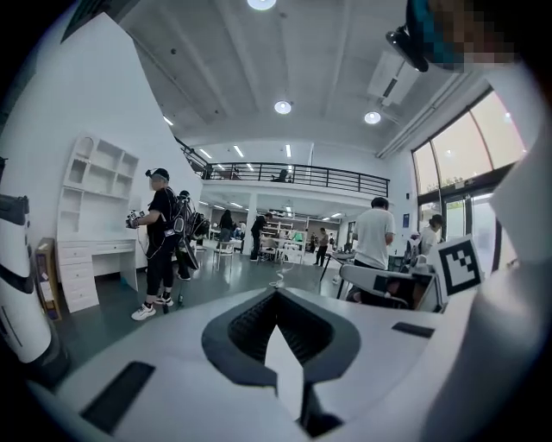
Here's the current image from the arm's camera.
the depth at pixel x=274, y=116? Answer in cm.
Roughly 483 cm.
Between pixel x=352, y=205 and pixel x=260, y=154, which is nearer the lens?
pixel x=352, y=205
What's the distance from my viewpoint to pixel x=268, y=249? Answer in cm.
437 cm, roughly.
